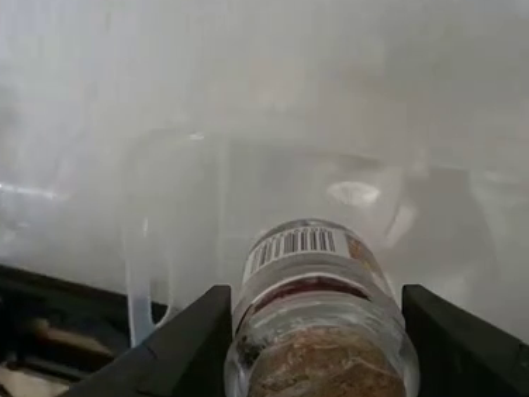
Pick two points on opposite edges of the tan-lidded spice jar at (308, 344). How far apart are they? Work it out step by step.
Real size ≈ 3.5 cm
Edge pixels: (232, 344), (411, 344)
Apparent size = 411 - 232 = 179 px
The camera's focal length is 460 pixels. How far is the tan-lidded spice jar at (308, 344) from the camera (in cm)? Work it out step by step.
Depth = focal length · real size / apparent size = 460 · 3.5 / 179 = 9.0 cm
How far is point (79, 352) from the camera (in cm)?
31.6
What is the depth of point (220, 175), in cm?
25.1
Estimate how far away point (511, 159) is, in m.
0.212
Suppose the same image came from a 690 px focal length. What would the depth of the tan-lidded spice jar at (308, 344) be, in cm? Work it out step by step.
Depth = focal length · real size / apparent size = 690 · 3.5 / 179 = 13.5 cm
